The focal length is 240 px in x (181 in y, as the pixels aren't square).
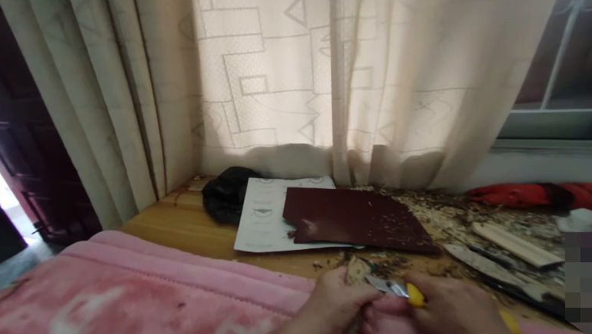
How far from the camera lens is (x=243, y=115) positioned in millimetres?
585

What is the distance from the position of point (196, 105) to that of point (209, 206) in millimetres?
358

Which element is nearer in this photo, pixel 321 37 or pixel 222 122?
pixel 321 37

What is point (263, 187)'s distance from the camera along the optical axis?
0.65m

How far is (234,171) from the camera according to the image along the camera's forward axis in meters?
0.71

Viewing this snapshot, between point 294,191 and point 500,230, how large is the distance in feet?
1.28

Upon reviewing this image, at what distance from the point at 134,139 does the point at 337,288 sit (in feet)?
1.68

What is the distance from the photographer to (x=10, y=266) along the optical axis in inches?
50.93

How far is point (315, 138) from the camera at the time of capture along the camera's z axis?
0.63 m

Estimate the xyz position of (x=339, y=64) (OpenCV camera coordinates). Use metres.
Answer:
(0.083, -0.256, 0.430)

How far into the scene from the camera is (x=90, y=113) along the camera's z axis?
49.9 centimetres

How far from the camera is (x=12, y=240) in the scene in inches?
53.84

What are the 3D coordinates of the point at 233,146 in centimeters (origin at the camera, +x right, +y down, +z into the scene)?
(-17.3, -7.8, 65.1)

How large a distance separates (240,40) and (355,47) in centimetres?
23.9

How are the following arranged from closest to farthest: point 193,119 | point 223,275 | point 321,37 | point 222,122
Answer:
point 223,275 < point 321,37 < point 222,122 < point 193,119

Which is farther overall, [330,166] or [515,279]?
[330,166]

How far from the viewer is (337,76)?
448 millimetres

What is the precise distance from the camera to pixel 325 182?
0.69 meters

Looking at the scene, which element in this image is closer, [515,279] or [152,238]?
[515,279]

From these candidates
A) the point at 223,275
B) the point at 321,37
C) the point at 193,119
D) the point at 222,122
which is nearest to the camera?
the point at 223,275

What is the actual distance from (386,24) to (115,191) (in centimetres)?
83.3

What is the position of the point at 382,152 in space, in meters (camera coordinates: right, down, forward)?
(0.206, -0.052, 0.619)

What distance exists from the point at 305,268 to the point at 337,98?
40.5 cm
